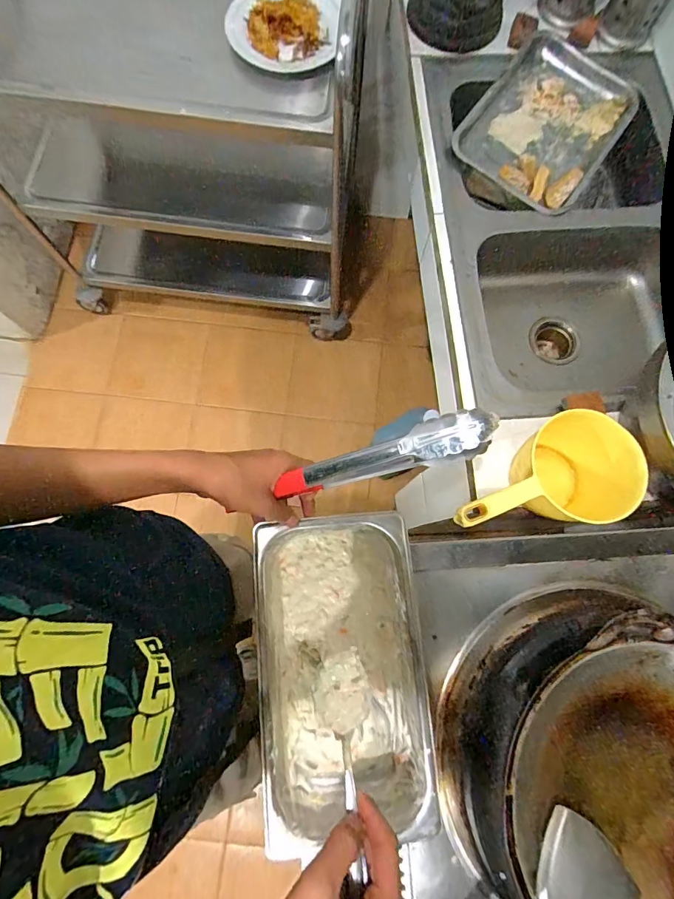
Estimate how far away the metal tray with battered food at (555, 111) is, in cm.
84.9
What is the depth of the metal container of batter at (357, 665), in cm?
48.2
